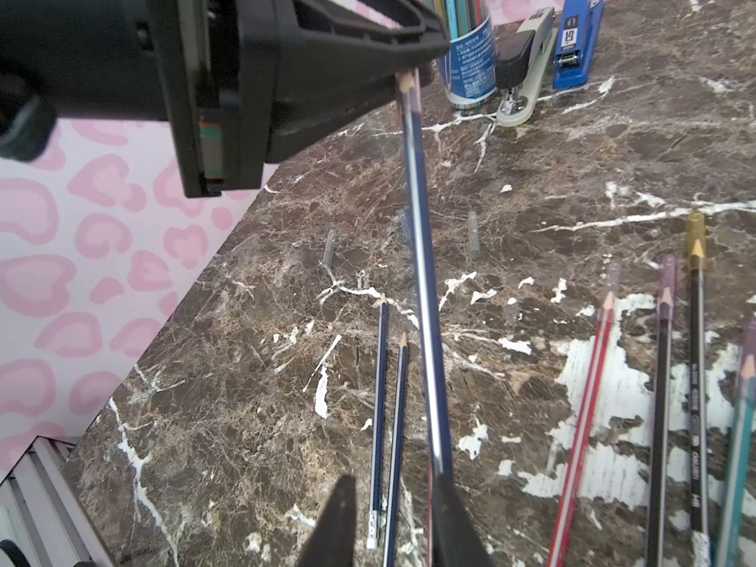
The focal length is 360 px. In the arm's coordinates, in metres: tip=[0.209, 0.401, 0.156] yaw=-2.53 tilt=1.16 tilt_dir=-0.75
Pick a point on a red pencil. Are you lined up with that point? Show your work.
Red pencil: at (560, 544)
Where the gripper would land if lowered straight down: (504, 545)
Gap right in the image ≈ 0.029 m
Gap up in the image ≈ -0.001 m
Image right, in the arm's axes = (cos(yaw), sin(yaw)) = (cos(-2.53), sin(-2.53)) = (-0.819, -0.574)
Image up, in the arm's axes = (-sin(yaw), cos(yaw)) = (0.574, -0.819)
Move = gap right * image right + gap up * image up = 0.029 * (-0.819, -0.574) + (-0.001) * (0.574, -0.819) = (-0.024, -0.016) m
Target = tip + move = (0.209, 0.401) + (-0.024, -0.016) = (0.185, 0.385) m
Length of the move = sqrt((-0.024)^2 + (-0.016)^2) = 0.029 m
Lined up (within 0.02 m)? 0.029 >= 0.02, so no
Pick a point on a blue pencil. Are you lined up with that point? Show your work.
Blue pencil: at (750, 366)
Where the gripper would land if lowered straight down: (504, 545)
Gap right in the image ≈ 0.143 m
Gap up in the image ≈ 0.071 m
Image right, in the arm's axes = (cos(yaw), sin(yaw)) = (cos(-2.53), sin(-2.53)) = (-0.819, -0.574)
Image up, in the arm's axes = (-sin(yaw), cos(yaw)) = (0.574, -0.819)
Move = gap right * image right + gap up * image up = 0.143 * (-0.819, -0.574) + 0.071 * (0.574, -0.819) = (-0.076, -0.140) m
Target = tip + move = (0.209, 0.401) + (-0.076, -0.140) = (0.133, 0.261) m
Length of the move = sqrt((-0.076)^2 + (-0.140)^2) = 0.159 m
Lined up (within 0.02 m)? 0.159 >= 0.02, so no
